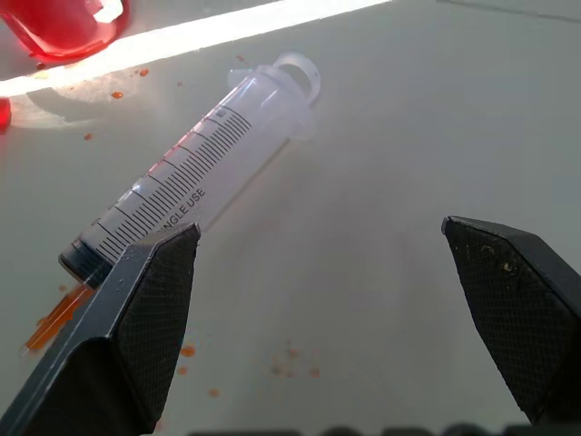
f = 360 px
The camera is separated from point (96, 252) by 146 mm.
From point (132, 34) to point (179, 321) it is 280 mm.
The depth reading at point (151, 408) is 65 mm.
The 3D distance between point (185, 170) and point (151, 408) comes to 112 mm.
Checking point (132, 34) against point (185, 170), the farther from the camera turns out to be point (132, 34).
